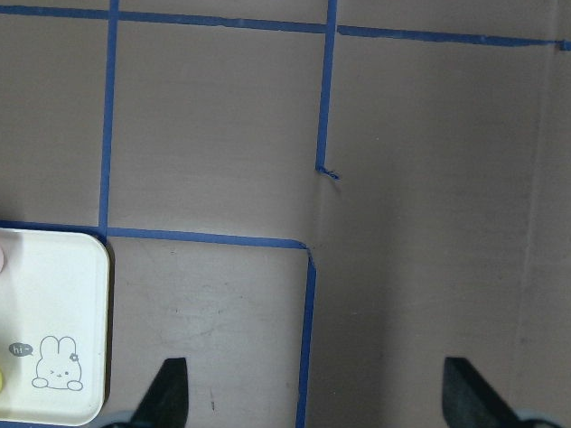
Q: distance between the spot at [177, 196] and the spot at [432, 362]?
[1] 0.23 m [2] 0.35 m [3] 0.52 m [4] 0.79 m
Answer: [2]
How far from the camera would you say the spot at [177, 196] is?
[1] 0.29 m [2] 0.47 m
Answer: [2]
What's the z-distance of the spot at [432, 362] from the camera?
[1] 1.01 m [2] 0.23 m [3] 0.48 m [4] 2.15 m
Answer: [3]
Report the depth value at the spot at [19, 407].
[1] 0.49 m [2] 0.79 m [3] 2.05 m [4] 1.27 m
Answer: [1]
